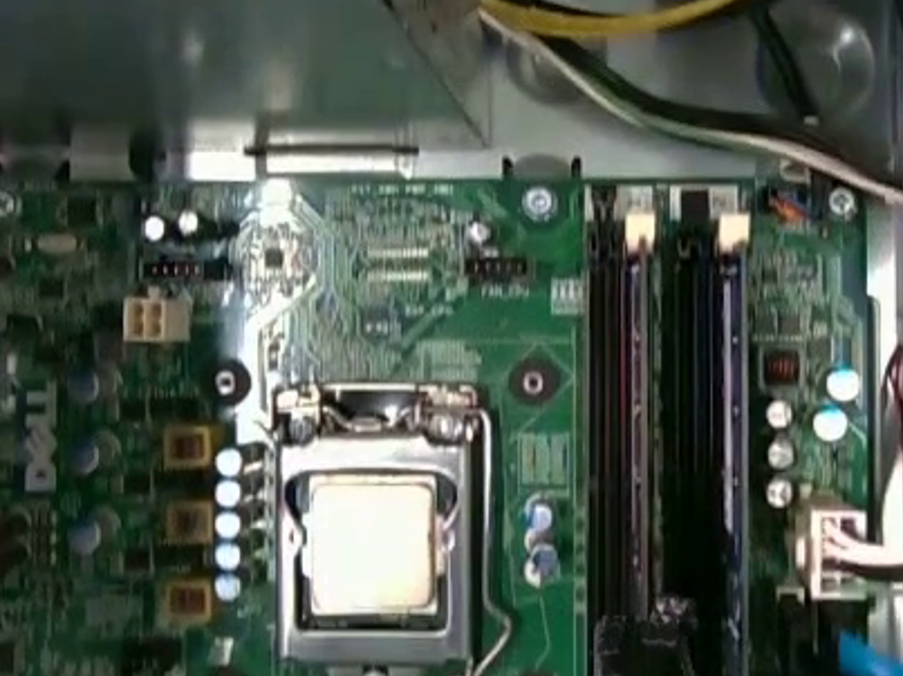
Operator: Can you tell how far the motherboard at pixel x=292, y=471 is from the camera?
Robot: The camera is 8 inches from the motherboard at pixel x=292, y=471.
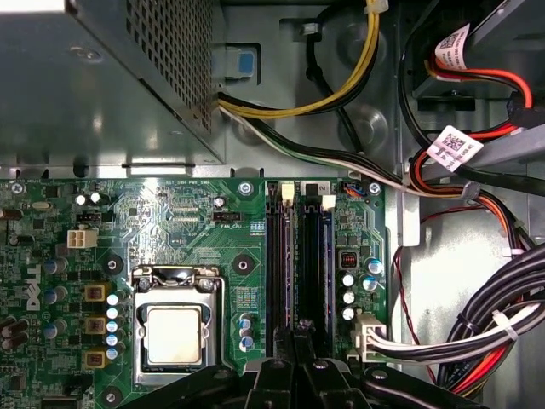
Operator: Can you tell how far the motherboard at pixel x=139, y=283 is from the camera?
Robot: The camera is 7 inches from the motherboard at pixel x=139, y=283.
